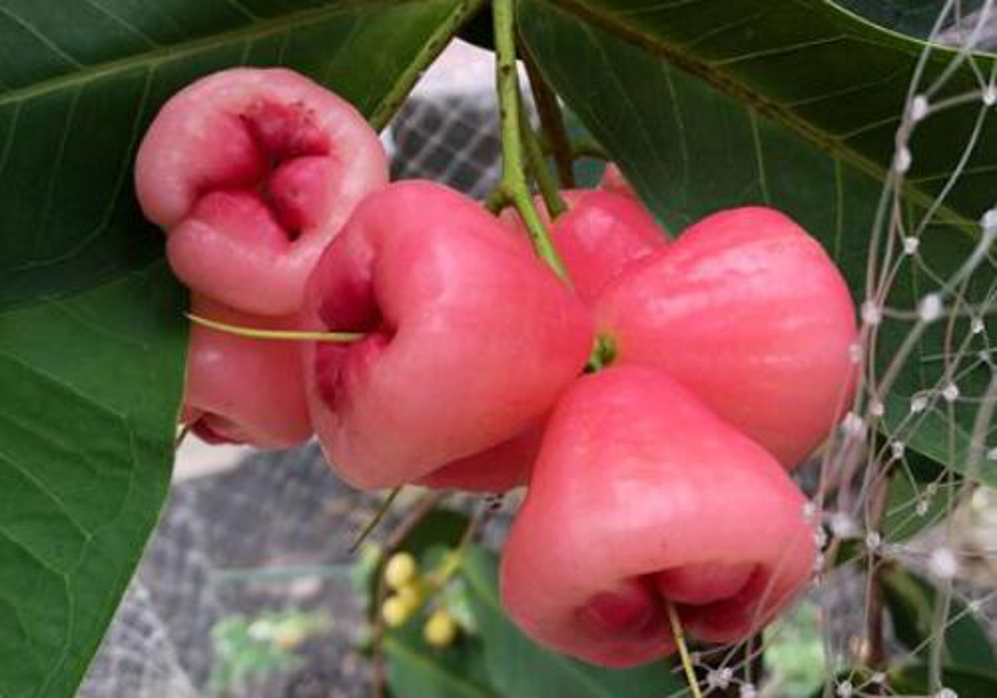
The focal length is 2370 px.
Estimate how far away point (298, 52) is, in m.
0.449
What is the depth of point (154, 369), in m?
0.439
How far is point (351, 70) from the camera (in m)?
0.450
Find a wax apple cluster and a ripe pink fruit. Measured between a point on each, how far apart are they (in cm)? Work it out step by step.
Wax apple cluster: pixel (513, 361), depth ≈ 37.9 cm
Ripe pink fruit: pixel (649, 525), depth ≈ 36.2 cm
Difference in the image plane ≈ 3.2 cm
Depth difference = 37.9 − 36.2 = 1.7 cm
Distance = √(difference in the image plane² + depth difference²) = √(3.2² + 1.7²) = 3.6 cm
